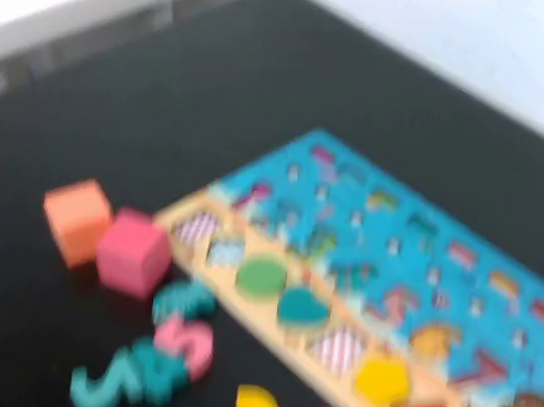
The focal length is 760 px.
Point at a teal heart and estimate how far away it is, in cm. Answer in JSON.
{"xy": [301, 307], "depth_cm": 52.0}
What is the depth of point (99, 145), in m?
0.62
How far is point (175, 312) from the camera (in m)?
0.50
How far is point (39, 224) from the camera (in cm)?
55.4
